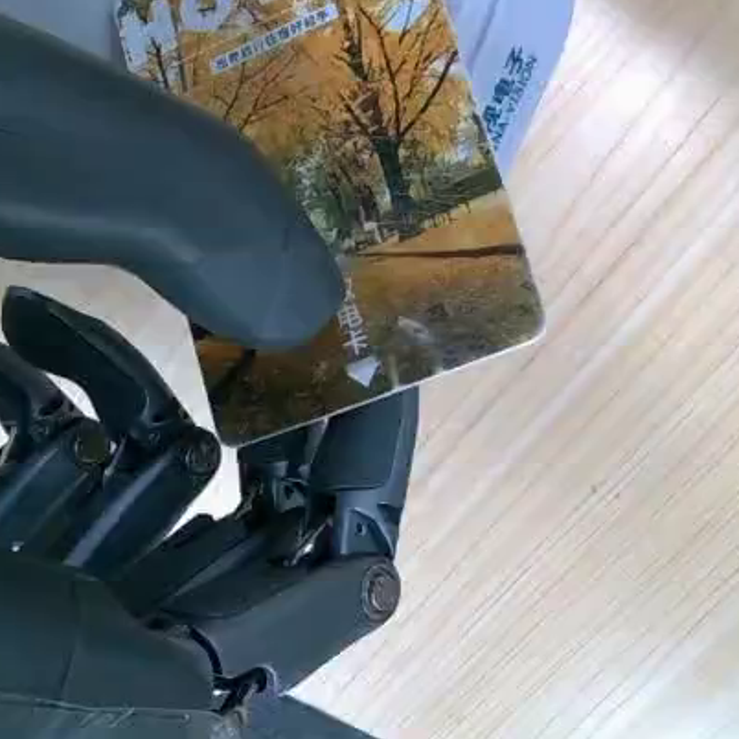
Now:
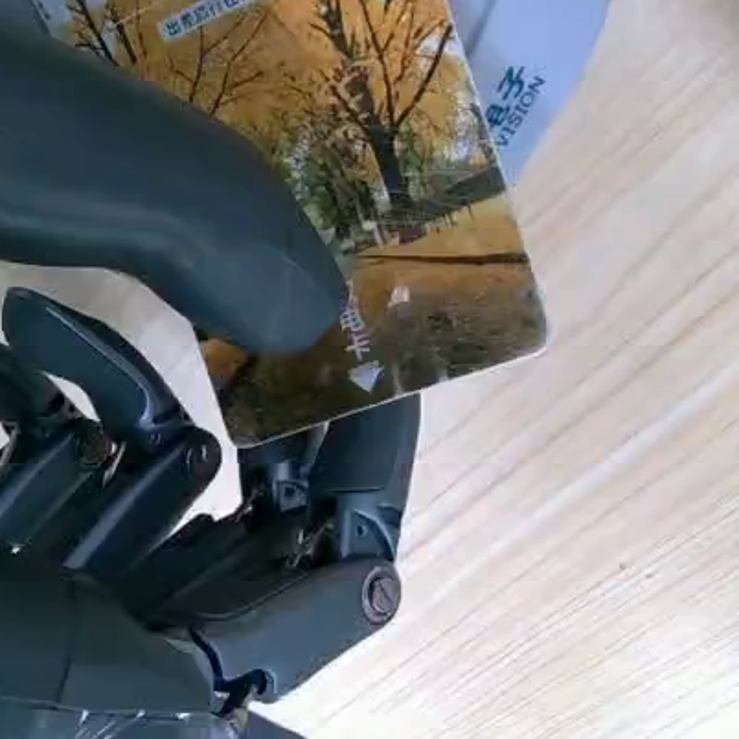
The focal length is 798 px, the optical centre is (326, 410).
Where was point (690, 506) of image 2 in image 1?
[641, 425]
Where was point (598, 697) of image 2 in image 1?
[587, 631]
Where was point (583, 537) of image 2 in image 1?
[557, 466]
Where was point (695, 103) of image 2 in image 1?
[599, 74]
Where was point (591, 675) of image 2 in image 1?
[578, 608]
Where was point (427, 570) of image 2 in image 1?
[426, 516]
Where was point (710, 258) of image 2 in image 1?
[627, 199]
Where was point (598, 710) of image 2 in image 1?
[588, 645]
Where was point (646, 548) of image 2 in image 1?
[610, 471]
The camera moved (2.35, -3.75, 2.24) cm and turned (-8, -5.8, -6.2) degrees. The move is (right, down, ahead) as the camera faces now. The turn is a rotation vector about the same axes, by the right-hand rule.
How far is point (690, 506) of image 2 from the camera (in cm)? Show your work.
Match in image 1: (641, 425)
Lens distortion: small
With the camera's turn undone = (641, 425) rotated by (8, 5.8, 6.2) degrees = (743, 352)
Disparity in y = 352 − 506 = -154 px
Pixels from centre = 352 − 410 = -58 px
Depth = (focal length × move down − pixels from centre × move ahead) / disparity = (798 × (-3.75) − (-58) × 2.24) / (-154) = (-2992.5 − (-129.92)) / (-154) = -2862.58 / (-154) = 18.6 cm
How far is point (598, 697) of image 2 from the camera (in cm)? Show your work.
Match in image 1: (587, 631)
Lens distortion: small
With the camera's turn undone = (587, 631) rotated by (8, 5.8, 6.2) degrees = (650, 552)
Disparity in y = 552 − 697 = -145 px
Pixels from centre = 552 − 410 = 142 px
Depth = (focal length × move down − pixels from centre × move ahead) / disparity = (798 × (-3.75) − 142 × 2.24) / (-145) = (-2992.5 − 318.08) / (-145) = -3310.58 / (-145) = 22.8 cm
